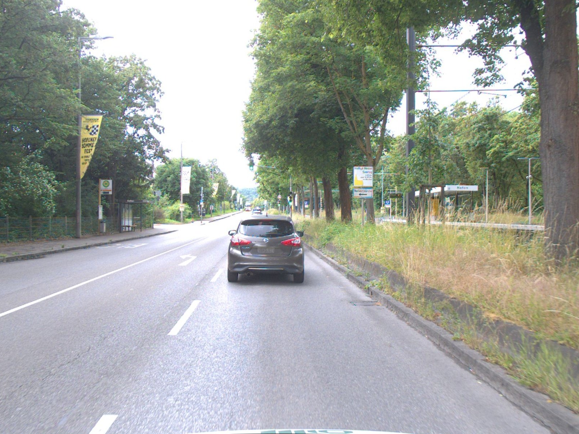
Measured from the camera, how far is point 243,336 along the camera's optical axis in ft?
24.1

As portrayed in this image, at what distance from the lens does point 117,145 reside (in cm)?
3738

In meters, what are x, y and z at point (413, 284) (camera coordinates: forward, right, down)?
(8.90, 1.87, 0.97)

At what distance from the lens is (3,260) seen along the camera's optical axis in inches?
728

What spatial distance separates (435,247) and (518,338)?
16.7 ft

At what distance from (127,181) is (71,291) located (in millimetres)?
34231

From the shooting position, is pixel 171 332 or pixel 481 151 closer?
pixel 171 332

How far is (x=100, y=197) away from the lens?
125 ft

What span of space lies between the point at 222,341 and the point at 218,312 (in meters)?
2.00

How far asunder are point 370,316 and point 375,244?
5744mm

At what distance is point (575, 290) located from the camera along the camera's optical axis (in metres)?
5.98

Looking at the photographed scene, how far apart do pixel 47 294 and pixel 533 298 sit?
8578 millimetres

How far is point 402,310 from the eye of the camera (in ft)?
30.1

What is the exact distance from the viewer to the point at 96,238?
3441 cm

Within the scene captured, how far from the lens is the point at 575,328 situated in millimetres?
5236

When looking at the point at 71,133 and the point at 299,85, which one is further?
the point at 71,133

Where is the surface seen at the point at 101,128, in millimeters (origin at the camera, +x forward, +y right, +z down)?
(33428, -10864, -4862)

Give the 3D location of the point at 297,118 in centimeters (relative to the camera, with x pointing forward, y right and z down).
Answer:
(3237, 43, -521)

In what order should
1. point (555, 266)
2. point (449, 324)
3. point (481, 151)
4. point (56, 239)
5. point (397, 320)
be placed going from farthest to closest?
point (481, 151) → point (56, 239) → point (555, 266) → point (397, 320) → point (449, 324)

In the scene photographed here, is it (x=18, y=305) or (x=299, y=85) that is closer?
(x=18, y=305)

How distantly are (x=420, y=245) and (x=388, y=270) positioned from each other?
3.29 ft

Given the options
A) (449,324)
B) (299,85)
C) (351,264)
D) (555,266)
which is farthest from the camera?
(299,85)

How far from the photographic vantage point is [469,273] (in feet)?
27.0
